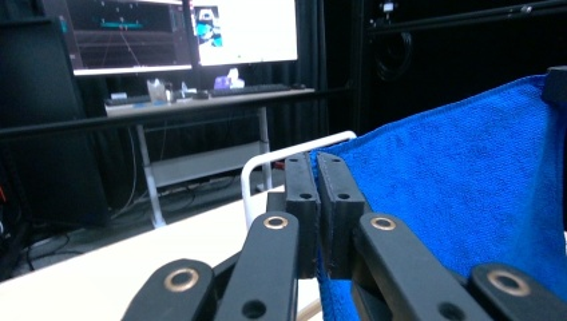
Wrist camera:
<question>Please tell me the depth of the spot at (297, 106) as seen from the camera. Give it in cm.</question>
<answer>257.4</answer>
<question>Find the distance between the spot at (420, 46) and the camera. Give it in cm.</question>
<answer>136.8</answer>
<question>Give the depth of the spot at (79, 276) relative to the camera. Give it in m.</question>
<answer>0.411</answer>
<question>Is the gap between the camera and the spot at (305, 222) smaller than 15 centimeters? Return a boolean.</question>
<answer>true</answer>
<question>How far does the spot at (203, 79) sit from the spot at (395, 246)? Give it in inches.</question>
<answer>77.4</answer>
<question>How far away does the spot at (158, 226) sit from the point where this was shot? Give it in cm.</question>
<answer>164.1</answer>
